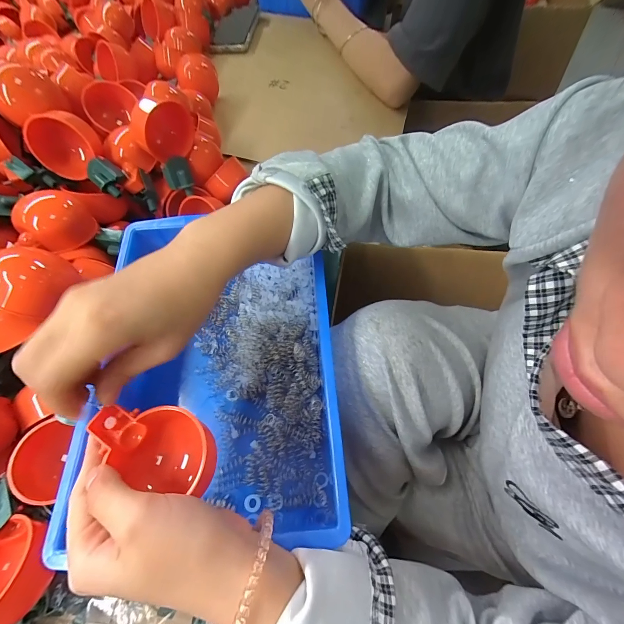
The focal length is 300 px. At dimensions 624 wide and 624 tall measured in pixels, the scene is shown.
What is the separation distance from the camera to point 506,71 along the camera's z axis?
658 millimetres

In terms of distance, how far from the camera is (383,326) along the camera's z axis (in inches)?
11.23

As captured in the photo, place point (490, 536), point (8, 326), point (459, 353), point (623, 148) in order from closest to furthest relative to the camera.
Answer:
point (623, 148), point (8, 326), point (459, 353), point (490, 536)

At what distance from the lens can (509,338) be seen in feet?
0.886

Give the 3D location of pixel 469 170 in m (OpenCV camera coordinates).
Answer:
(0.126, -0.113, 0.240)

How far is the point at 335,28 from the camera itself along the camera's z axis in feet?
1.861

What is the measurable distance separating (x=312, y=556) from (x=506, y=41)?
803mm

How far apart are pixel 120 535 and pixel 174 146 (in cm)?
38.4

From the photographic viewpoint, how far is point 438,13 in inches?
17.27

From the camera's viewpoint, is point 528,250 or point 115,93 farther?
point 115,93

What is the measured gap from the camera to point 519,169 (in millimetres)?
210

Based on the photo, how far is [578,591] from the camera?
18.4cm

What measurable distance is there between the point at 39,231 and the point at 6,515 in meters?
0.238

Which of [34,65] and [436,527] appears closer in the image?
[436,527]

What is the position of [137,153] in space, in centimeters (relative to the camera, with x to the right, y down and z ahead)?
(-20.5, -18.5, 35.2)

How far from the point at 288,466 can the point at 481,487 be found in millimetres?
275

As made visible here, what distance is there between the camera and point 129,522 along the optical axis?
0.143m

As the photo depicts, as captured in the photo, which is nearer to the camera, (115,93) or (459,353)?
(459,353)

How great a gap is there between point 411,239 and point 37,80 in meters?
0.437

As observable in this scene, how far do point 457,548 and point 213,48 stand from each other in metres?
0.936

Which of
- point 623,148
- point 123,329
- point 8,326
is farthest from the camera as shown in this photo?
point 8,326

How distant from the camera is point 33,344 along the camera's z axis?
160mm

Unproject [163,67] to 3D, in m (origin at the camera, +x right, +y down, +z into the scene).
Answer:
(-0.252, -0.415, 0.511)
